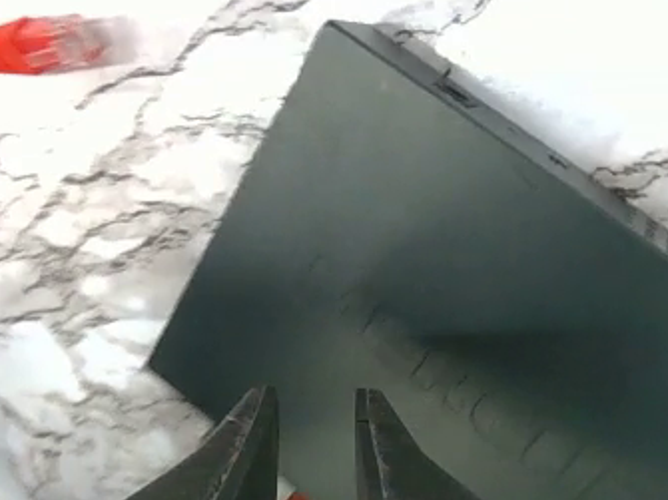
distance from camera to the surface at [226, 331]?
Depth: 0.189 meters.

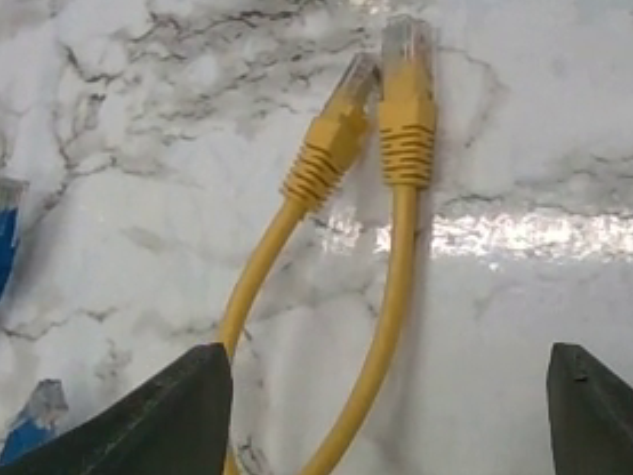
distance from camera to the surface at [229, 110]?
Depth: 0.272 meters.

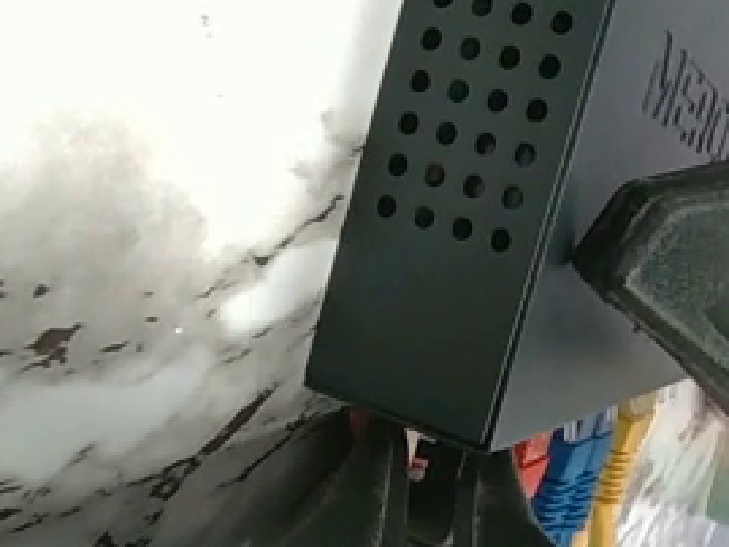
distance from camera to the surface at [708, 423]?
Depth: 0.485 meters.

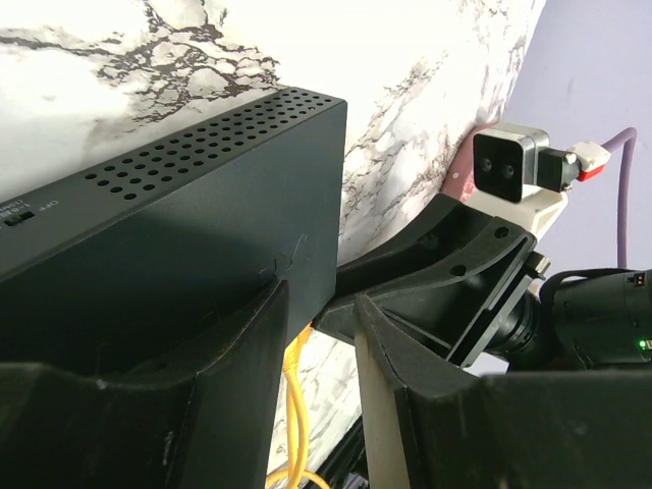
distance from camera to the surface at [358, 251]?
Depth: 0.281 meters.

